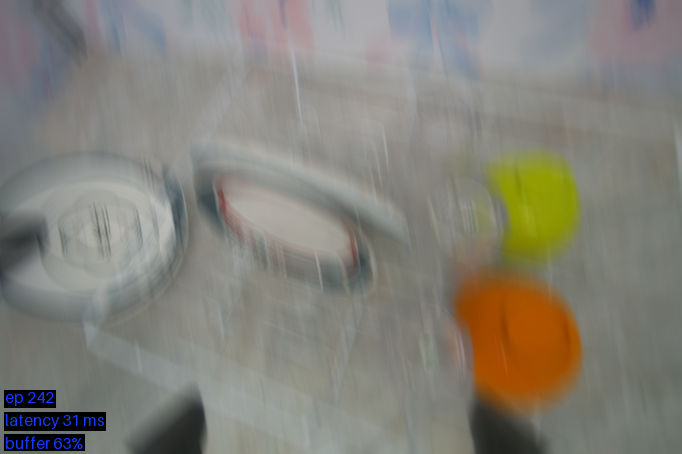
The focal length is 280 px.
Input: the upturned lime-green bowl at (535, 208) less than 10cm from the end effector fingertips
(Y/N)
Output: N
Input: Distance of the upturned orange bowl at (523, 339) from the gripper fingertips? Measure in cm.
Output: 21.2cm
